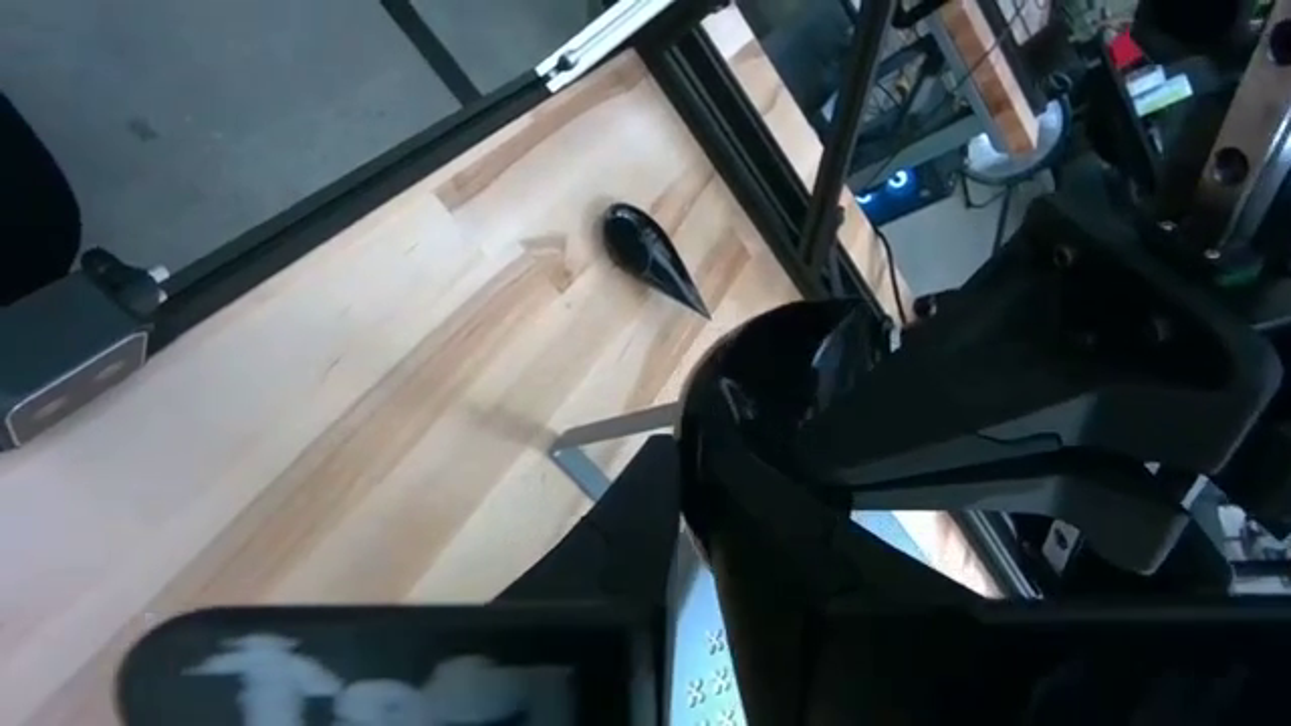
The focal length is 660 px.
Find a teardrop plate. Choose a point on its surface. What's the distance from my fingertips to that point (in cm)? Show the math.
Where the fingertips would meet: at (705, 471), depth ≈ 10.9 cm
Teardrop plate: at (650, 255), depth ≈ 42.9 cm
Ahead = object depth - fingertip depth = 42.9 - 10.9 = 32.0 cm
Right of the fingertips ≈ -0.5 cm
Down from the fingertips ≈ -8.6 cm
Total distance = sqrt(ahead^2 + right^2 + down^2) = sqrt(32.0^2 + (-0.5)^2 + (-8.6)^2) = 33.1 cm
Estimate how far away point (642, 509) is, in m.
0.08
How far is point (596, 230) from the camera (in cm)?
42.0
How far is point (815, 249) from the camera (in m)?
0.54
